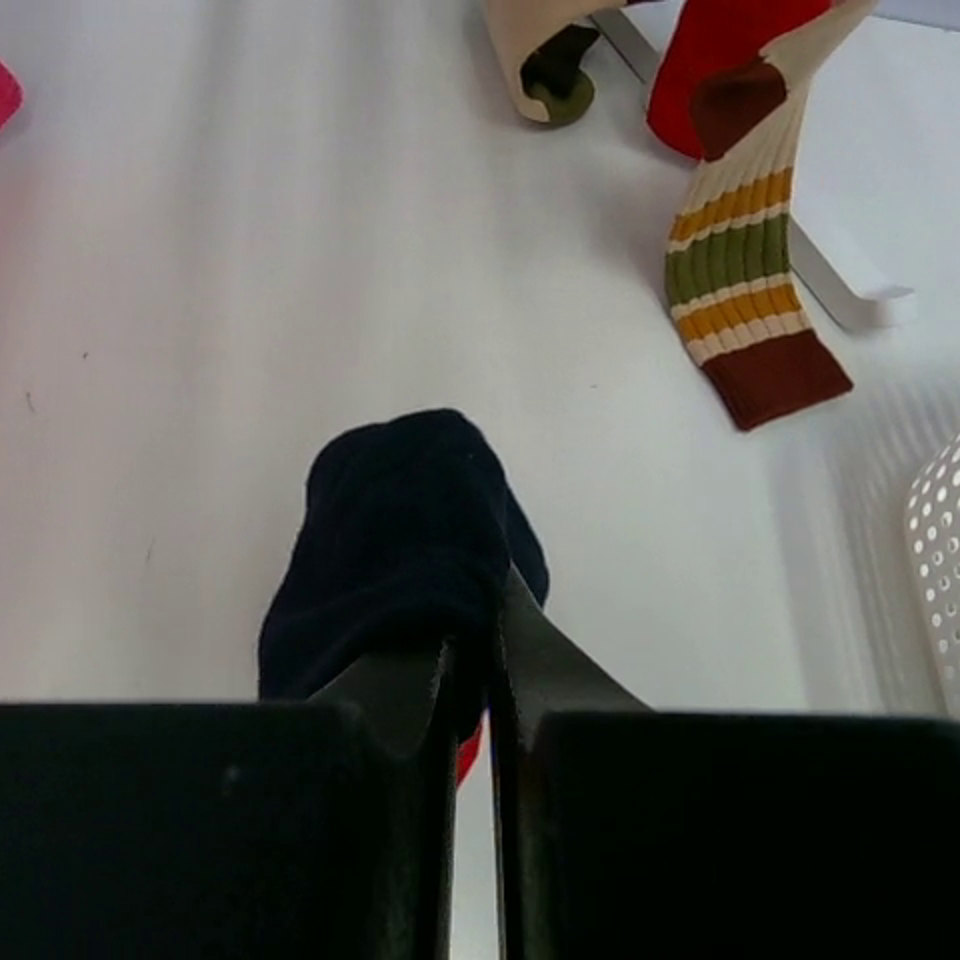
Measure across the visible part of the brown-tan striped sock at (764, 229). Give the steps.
Actual span ≈ 16.2 cm
Edge pixels: (752, 427), (776, 38)
Span in pixels = √((776 - 752)² + (427 - 38)²) = 390 px
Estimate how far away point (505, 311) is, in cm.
37.3
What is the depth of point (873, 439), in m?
0.39
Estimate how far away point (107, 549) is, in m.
0.28
